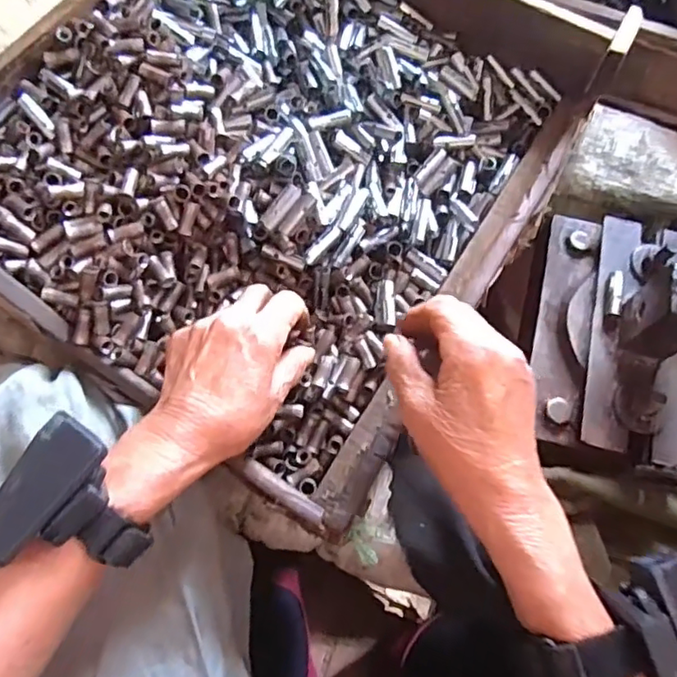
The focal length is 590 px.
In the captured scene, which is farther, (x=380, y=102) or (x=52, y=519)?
(x=380, y=102)

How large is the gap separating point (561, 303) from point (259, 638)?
1.714 feet

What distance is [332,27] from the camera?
0.512 m

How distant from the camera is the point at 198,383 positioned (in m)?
0.357

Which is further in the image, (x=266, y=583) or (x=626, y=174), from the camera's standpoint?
(x=266, y=583)

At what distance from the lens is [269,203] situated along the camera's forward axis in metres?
0.452

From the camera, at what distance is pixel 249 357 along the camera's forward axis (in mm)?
364

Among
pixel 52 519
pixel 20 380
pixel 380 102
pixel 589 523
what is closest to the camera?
pixel 52 519

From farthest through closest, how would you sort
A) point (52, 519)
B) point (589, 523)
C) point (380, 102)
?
point (380, 102), point (589, 523), point (52, 519)

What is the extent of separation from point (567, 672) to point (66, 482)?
0.256 meters

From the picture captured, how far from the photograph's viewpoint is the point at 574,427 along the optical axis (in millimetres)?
464

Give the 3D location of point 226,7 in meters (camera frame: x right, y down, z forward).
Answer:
(-0.098, -0.291, 0.498)

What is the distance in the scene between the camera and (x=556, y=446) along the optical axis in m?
0.463

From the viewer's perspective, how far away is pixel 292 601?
74.0 cm

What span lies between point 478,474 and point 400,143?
0.293 metres

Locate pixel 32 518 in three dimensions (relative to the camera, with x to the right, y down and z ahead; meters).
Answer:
(-0.150, 0.087, 0.291)

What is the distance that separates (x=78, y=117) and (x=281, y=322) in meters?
0.231

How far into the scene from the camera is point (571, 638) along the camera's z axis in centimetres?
29.1

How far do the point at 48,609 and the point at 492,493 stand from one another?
234 mm

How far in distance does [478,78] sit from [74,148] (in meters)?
0.346

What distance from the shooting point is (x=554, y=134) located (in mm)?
501

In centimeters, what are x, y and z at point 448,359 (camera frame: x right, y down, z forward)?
(6.0, 1.1, 32.8)
